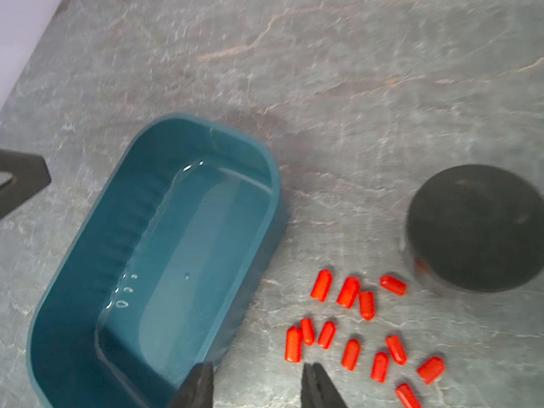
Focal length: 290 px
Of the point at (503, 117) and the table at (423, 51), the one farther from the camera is the table at (423, 51).
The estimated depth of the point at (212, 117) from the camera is 33.7 centimetres.
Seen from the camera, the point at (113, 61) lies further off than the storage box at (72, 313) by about 17.0 centimetres.
